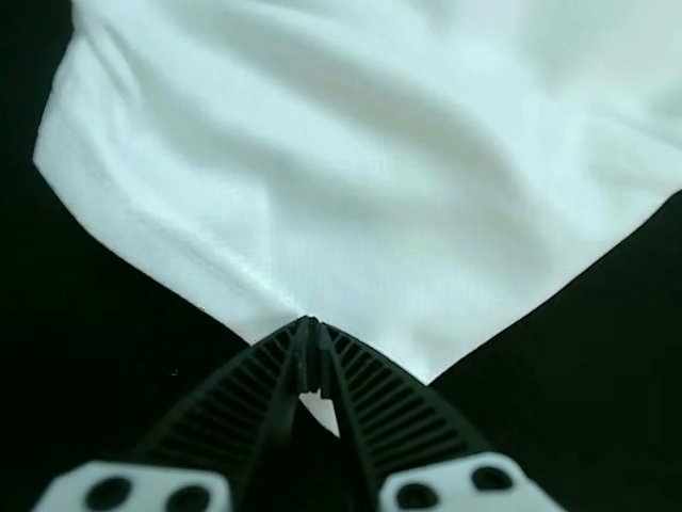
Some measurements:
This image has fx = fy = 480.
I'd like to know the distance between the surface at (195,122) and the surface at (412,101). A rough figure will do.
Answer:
58 mm
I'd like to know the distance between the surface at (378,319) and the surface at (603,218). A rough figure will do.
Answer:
71 mm
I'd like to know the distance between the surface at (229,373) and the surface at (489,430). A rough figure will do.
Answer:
95 mm
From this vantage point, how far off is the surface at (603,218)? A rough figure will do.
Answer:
140 mm
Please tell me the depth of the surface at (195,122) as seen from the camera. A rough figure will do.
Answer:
129 mm
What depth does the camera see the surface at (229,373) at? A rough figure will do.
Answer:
103 mm
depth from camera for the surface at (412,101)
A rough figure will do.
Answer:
131 mm
